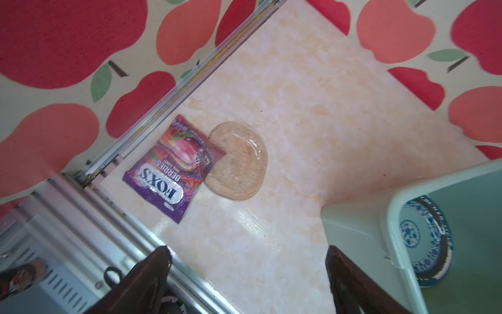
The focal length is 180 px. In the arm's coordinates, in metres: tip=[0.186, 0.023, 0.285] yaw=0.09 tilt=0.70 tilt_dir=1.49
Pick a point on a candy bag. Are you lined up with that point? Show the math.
Candy bag: pixel (164, 177)
Where the gripper would land, going straight down: (225, 212)
Gap right in the image ≈ -0.118 m
Gap up in the image ≈ 0.064 m
Image right, in the arm's axes = (cos(yaw), sin(yaw)) = (cos(0.09), sin(0.09)) = (0.996, 0.090)
Image up, in the arm's axes = (-sin(yaw), cos(yaw)) = (-0.090, 0.996)
Move = gap right · image right + gap up · image up = -0.118 · (0.996, 0.090) + 0.064 · (-0.090, 0.996) = (-0.123, 0.053) m
Goal = tip + move = (0.186, 0.023) + (-0.123, 0.053) = (0.063, 0.076) m
Length of the move = √((-0.123)² + 0.053²) = 0.134 m
Lined up (within 0.02 m)? 0.134 ≥ 0.02, so no
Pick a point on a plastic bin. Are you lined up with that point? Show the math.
Plastic bin: pixel (361, 223)
Where the gripper would land, going straight down: (225, 212)
Gap right in the image ≈ 0.198 m
Gap up in the image ≈ -0.009 m
Image right, in the arm's axes = (cos(yaw), sin(yaw)) = (cos(0.09), sin(0.09)) = (0.996, 0.090)
Image up, in the arm's axes = (-sin(yaw), cos(yaw)) = (-0.090, 0.996)
Move = gap right · image right + gap up · image up = 0.198 · (0.996, 0.090) + (-0.009) · (-0.090, 0.996) = (0.198, 0.009) m
Goal = tip + move = (0.186, 0.023) + (0.198, 0.009) = (0.384, 0.032) m
Length of the move = √(0.198² + 0.009²) = 0.198 m
Lined up (within 0.02 m)? 0.198 ≥ 0.02, so no
